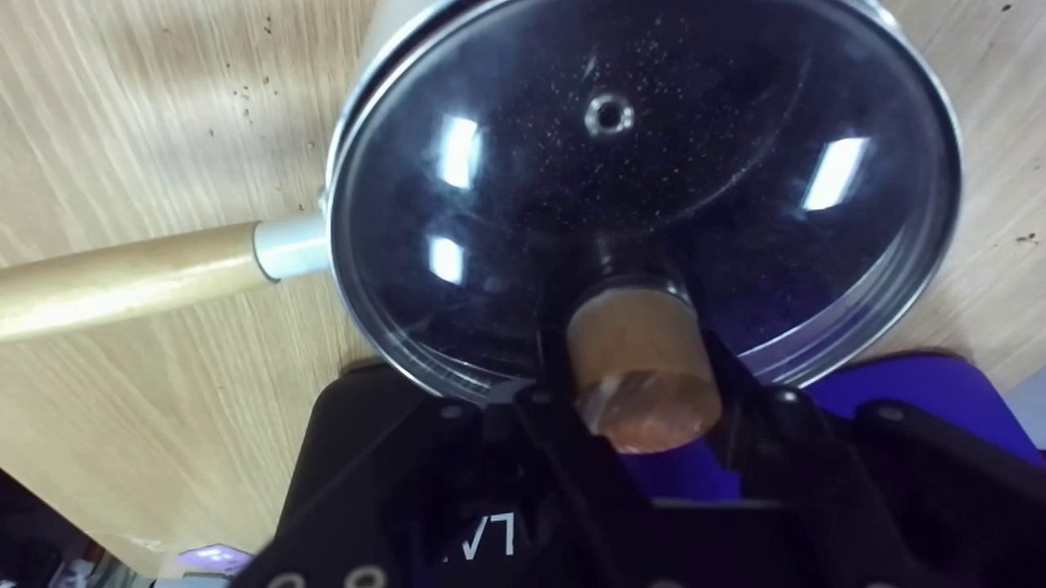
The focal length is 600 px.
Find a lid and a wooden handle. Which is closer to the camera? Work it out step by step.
Lid: pixel (717, 131), depth ~ 14.5 cm
Wooden handle: pixel (128, 280), depth ~ 20.6 cm
Comparison: 14.5 < 20.6
Answer: lid
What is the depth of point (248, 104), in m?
0.246
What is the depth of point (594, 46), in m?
0.131
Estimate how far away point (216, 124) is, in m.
0.254
